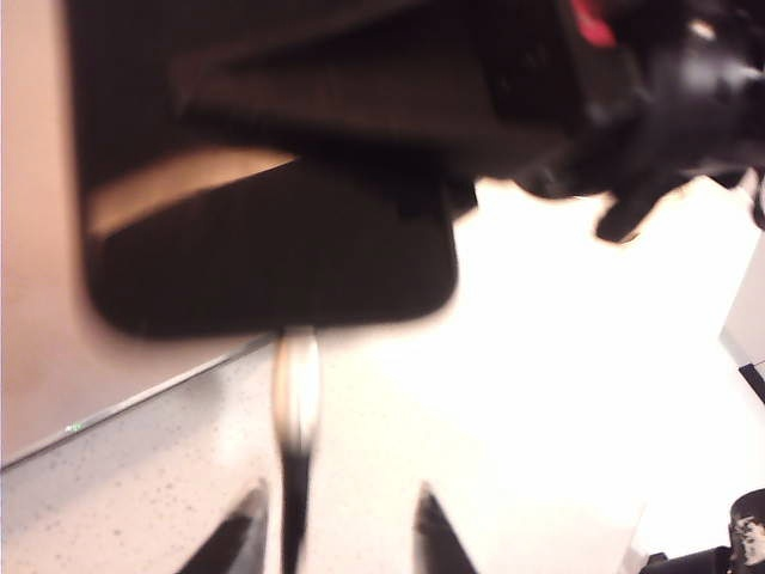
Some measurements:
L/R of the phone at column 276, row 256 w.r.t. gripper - Left.
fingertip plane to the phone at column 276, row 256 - 3.4 cm.
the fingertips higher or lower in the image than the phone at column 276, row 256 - Lower.
